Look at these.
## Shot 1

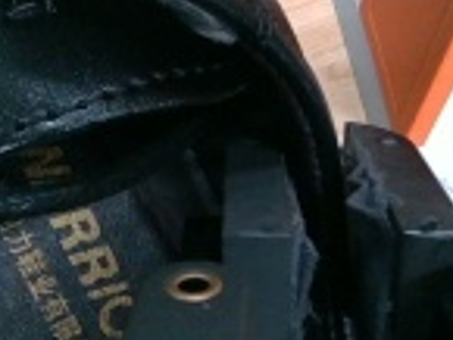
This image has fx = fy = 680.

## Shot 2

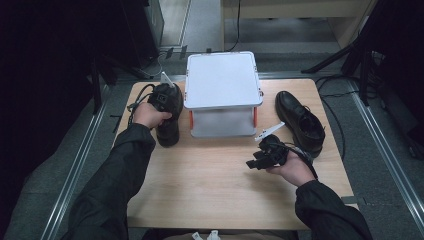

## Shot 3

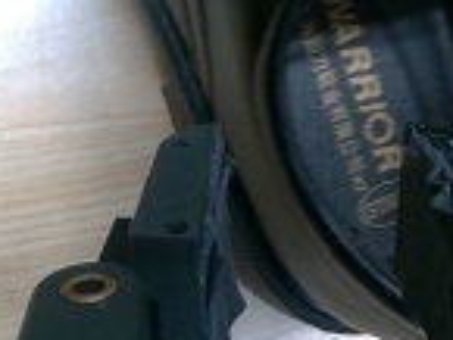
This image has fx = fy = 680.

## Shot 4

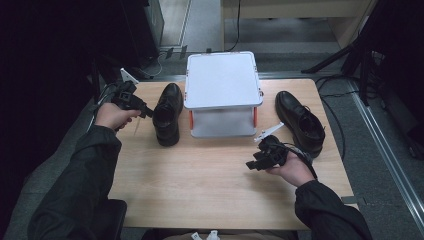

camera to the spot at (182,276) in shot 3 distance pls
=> The depth is 7.7 centimetres.
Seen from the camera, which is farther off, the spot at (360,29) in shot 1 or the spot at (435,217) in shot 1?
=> The spot at (360,29) in shot 1 is deeper.
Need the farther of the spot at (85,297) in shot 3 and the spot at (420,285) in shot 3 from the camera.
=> The farther one is the spot at (420,285) in shot 3.
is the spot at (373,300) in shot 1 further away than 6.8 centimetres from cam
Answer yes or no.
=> Yes
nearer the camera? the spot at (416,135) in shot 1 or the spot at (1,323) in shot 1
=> Looks like the spot at (1,323) in shot 1.
